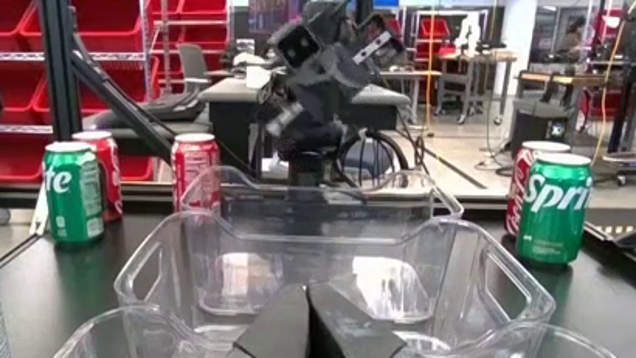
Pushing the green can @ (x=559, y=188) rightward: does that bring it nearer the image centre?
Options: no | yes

no

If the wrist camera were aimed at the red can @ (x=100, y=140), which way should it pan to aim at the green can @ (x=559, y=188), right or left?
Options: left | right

right

